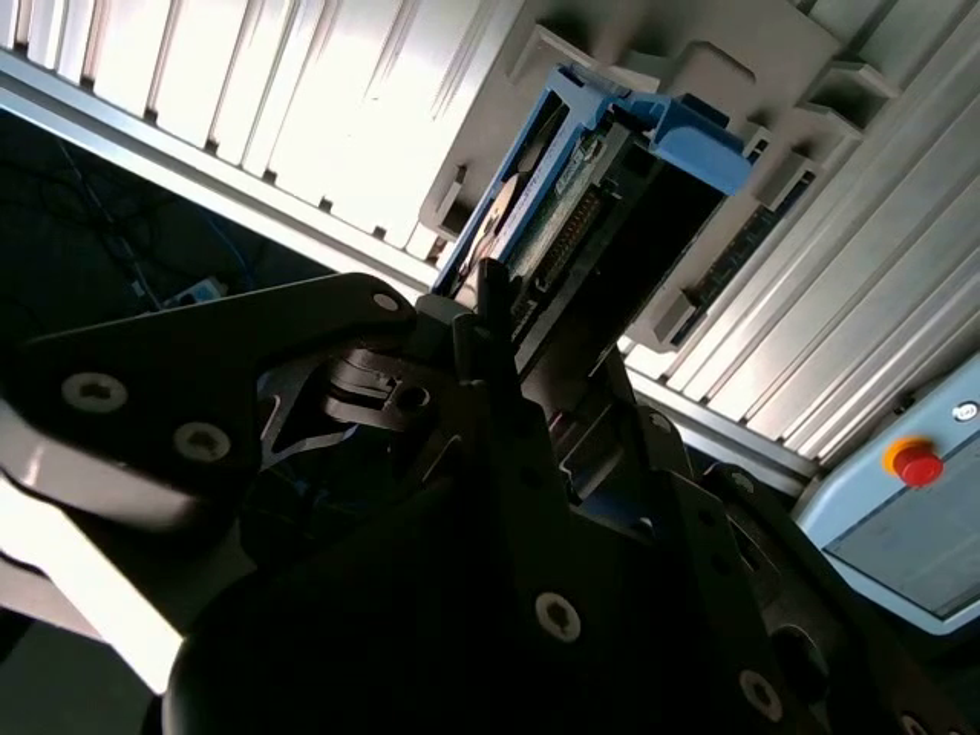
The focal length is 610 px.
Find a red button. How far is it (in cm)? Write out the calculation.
Pixel: (916, 466)
Endpoints: (903, 450), (933, 481)
Apparent span = √((933 − 903)² + (481 − 450)²) = 43 px
True span ≈ 3.0 cm
Distance from the camera = focal length × true span ÷ apparent span = 610 × 3.0 ÷ 43 = 42.6 cm
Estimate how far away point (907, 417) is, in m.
0.445
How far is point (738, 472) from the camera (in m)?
0.124
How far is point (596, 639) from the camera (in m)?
0.068
